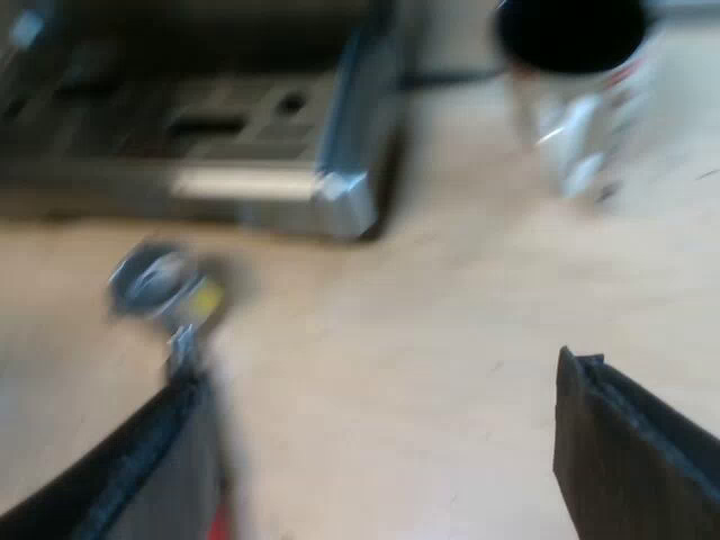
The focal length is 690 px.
Prompt: Kindly provide the distance between the surface at (x=144, y=226) and the surface at (x=318, y=512). Measure in mm.
Response: Straight line: 242 mm.

Prompt: Kindly provide the distance between the surface at (x=167, y=226) and the surface at (x=518, y=177). Measure in mm.
Response: Straight line: 238 mm.

Prompt: Kindly provide the distance between the surface at (x=26, y=392) and the surface at (x=406, y=108). Measure in mm.
Response: Straight line: 318 mm.

